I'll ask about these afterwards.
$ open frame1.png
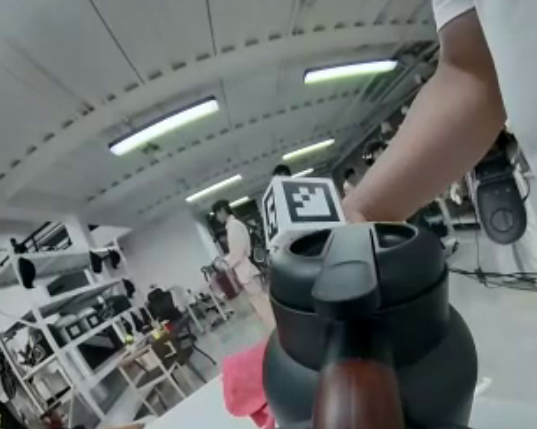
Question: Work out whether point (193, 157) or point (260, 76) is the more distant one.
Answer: point (193, 157)

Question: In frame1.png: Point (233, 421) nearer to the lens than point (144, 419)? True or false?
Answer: true

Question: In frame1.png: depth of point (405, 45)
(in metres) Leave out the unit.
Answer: 3.24

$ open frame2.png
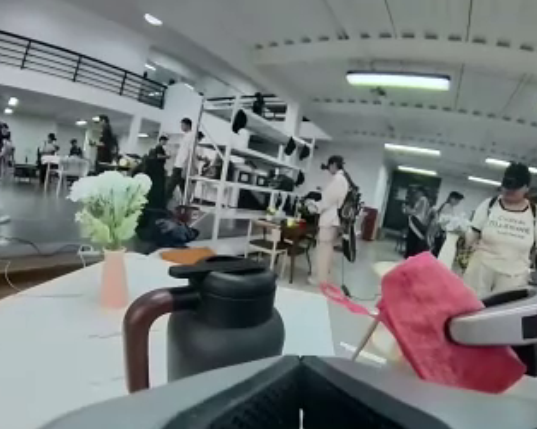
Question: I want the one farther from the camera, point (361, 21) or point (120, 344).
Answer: point (361, 21)

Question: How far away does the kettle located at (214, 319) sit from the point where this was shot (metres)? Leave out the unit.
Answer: 0.23

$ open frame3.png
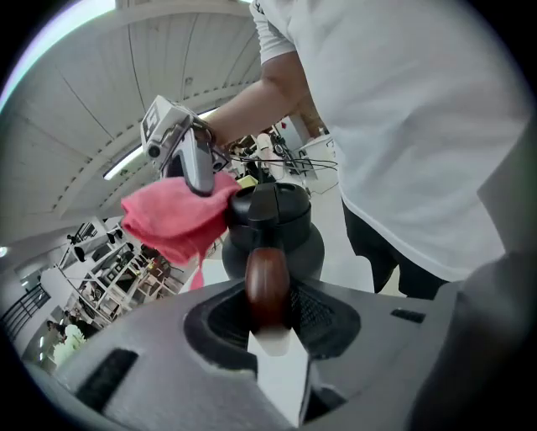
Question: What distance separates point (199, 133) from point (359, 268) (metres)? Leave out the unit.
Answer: 0.36

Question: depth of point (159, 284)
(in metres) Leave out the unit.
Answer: 1.60

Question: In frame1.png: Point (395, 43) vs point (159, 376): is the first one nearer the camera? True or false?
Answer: false

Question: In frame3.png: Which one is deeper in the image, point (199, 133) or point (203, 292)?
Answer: point (199, 133)

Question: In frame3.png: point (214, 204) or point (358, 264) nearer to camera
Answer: point (214, 204)

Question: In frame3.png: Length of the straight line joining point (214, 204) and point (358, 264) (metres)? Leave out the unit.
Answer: 0.27

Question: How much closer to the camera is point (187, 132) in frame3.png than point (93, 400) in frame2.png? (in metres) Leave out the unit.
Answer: 0.13

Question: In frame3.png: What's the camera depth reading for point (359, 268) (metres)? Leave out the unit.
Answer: 0.20

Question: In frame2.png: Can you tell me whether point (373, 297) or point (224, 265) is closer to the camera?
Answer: point (224, 265)

